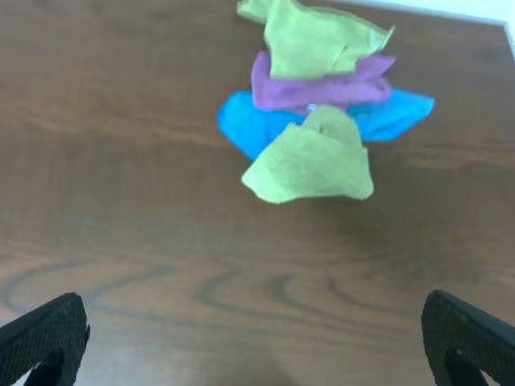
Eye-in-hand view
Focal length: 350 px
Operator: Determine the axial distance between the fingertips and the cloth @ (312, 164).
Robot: Close to 13.1 inches.
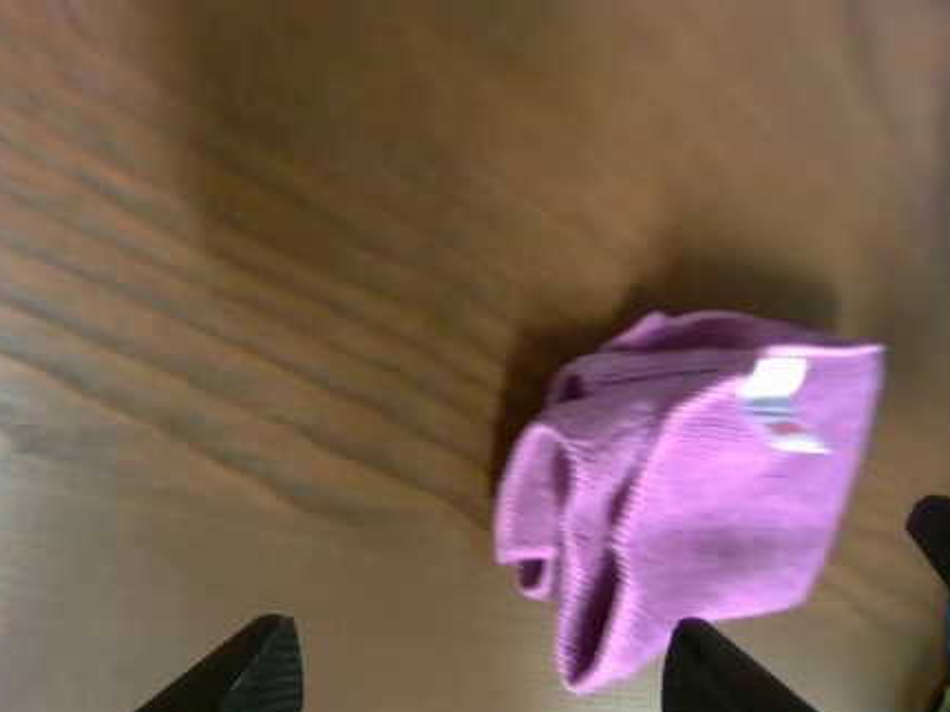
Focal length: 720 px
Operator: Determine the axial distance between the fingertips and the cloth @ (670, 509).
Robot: Close to 5.0 inches.
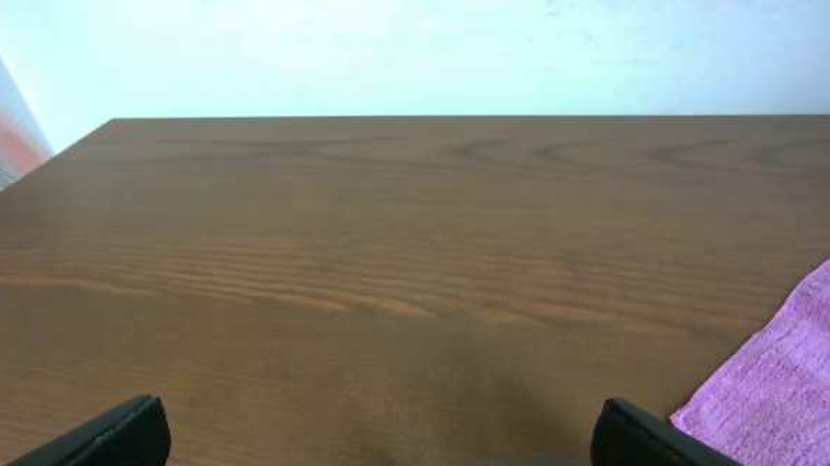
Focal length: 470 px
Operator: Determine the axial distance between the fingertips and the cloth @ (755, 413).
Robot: Close to 4.6 inches.
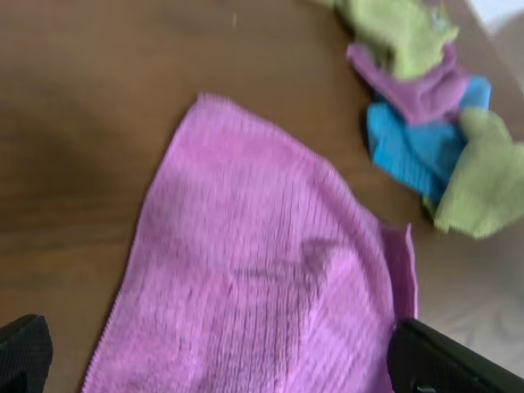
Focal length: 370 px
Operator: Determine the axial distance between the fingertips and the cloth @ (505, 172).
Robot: Close to 11.8 inches.
